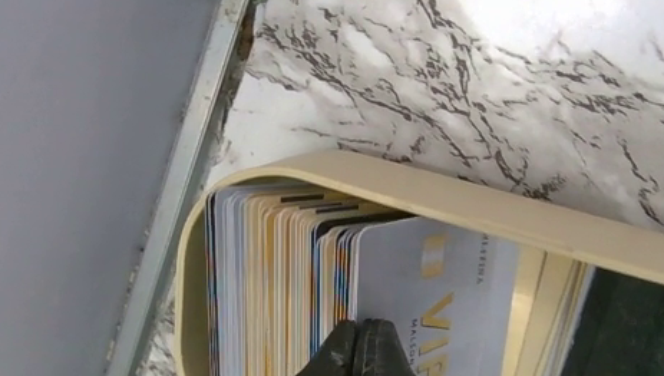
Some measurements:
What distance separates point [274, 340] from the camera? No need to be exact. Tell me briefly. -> Maybe 7 inches.
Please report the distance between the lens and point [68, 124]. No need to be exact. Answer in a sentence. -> It's roughly 9 inches from the lens.
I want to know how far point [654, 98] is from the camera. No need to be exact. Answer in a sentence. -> I'd say 6 inches.
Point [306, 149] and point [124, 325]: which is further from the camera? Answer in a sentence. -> Point [124, 325] is the more distant one.
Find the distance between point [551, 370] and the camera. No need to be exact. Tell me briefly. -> Somewhere near 7 inches.
